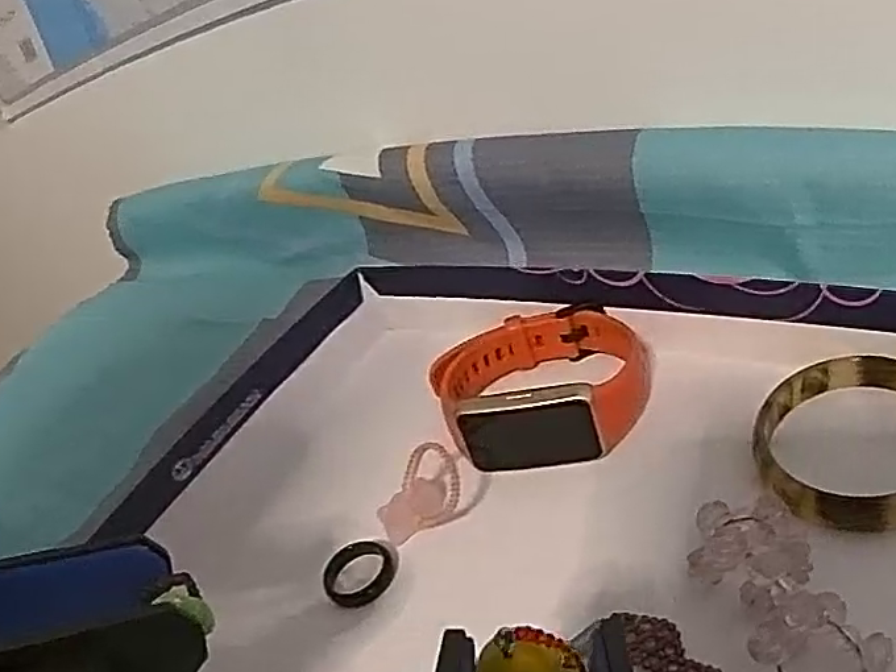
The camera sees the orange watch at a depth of 9 in.
